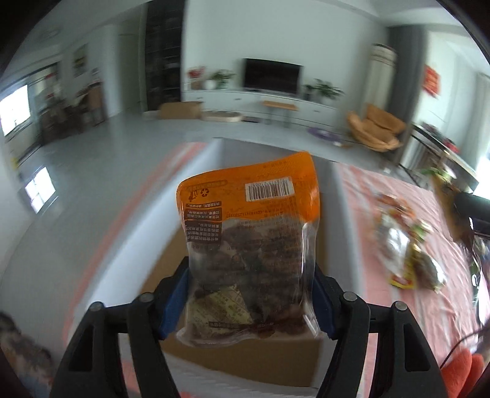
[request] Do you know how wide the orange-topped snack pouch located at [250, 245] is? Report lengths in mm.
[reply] 74
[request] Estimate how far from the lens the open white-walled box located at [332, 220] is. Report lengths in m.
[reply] 0.361
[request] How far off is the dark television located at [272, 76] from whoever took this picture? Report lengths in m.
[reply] 2.287
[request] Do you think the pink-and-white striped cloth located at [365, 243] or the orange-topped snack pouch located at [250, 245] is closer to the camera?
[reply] orange-topped snack pouch
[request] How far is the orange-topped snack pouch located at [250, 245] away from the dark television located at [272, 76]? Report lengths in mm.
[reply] 2999
